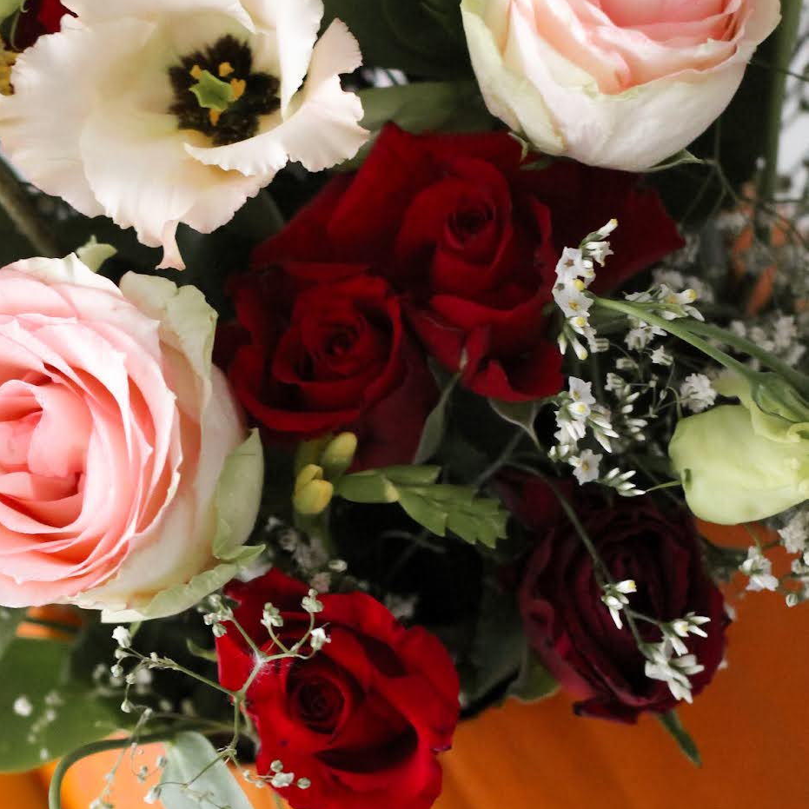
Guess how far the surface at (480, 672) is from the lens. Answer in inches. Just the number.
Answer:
20.5
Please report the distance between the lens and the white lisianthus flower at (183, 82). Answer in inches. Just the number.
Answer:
17.9
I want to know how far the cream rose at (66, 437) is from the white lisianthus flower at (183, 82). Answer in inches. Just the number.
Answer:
3.0
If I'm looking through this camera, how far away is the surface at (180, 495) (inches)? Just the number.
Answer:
17.0
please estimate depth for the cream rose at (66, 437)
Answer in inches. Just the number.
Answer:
16.8
